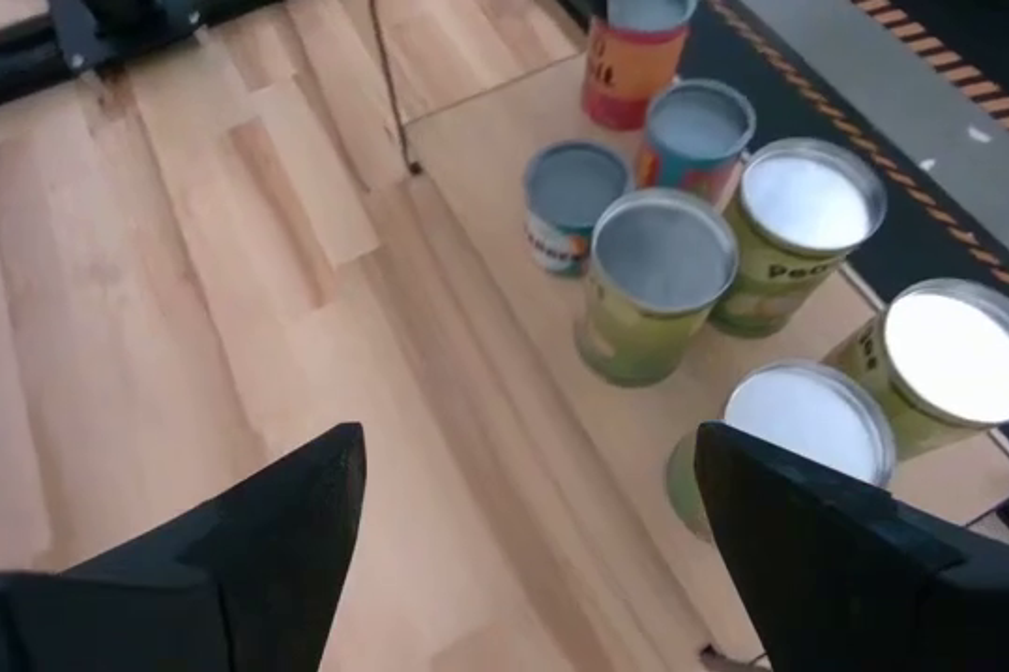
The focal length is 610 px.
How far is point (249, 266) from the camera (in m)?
0.465
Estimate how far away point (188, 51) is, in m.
0.567
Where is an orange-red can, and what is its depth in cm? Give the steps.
Pixel: (633, 53)
Edges: (589, 46), (674, 71)
Apparent size = sqrt((674 - 589)^2 + (71 - 46)^2) = 89 px
True size: about 5.8 cm
Distance = focal length * true size / apparent size = 610 * 5.8 / 89 = 39.8 cm
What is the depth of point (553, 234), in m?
0.360
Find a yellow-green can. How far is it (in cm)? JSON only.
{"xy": [950, 356], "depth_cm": 26.3}
